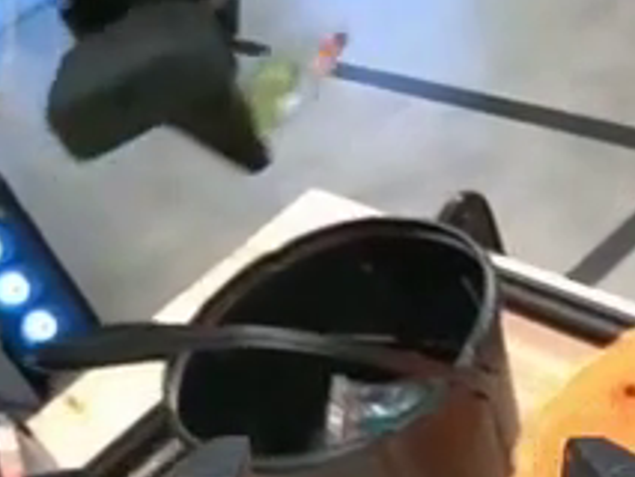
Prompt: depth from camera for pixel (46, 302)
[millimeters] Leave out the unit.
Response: 2223

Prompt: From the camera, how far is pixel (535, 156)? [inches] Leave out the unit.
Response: 90.6

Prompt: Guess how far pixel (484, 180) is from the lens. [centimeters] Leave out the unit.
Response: 229.9

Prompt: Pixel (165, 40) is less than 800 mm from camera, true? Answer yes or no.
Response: yes

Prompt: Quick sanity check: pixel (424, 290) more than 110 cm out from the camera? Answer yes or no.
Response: no

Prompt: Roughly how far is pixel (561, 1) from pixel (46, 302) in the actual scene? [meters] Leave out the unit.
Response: 1.691

